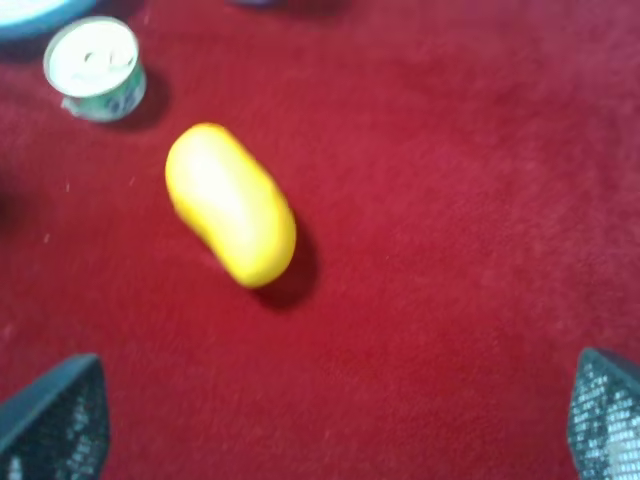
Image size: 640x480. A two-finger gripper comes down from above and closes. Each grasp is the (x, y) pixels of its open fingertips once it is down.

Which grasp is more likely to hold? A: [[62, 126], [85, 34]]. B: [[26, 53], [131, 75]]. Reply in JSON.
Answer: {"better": "A", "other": "finger_hits_object"}

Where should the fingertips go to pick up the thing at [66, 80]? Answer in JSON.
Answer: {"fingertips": [[44, 102], [156, 60]]}

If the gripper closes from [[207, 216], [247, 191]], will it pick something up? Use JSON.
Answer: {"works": false, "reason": "too_narrow"}

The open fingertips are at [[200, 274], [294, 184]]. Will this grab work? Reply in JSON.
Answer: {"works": true}

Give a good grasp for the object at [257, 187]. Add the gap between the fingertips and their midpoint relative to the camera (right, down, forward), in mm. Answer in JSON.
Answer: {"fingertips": [[183, 245], [280, 175]], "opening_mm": 80, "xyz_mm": [-56, -23, 400]}

